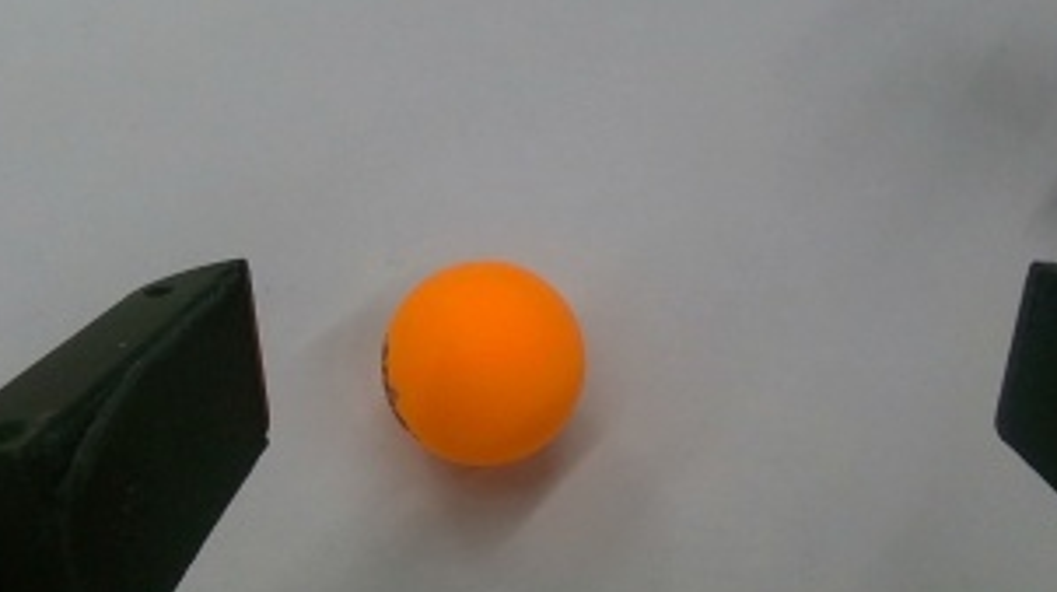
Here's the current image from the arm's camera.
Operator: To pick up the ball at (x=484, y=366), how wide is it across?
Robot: Looks like 39 mm.
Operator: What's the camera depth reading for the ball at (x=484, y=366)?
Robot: I'd say 139 mm.
